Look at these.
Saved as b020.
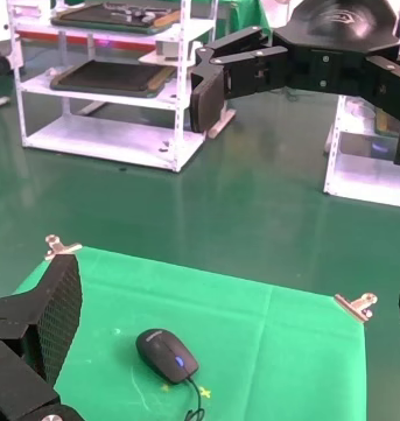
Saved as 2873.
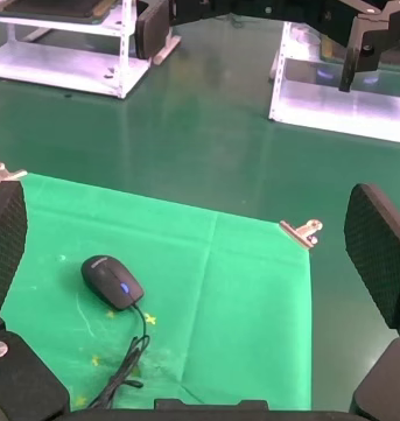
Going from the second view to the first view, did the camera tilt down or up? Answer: Up
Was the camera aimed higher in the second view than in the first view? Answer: No
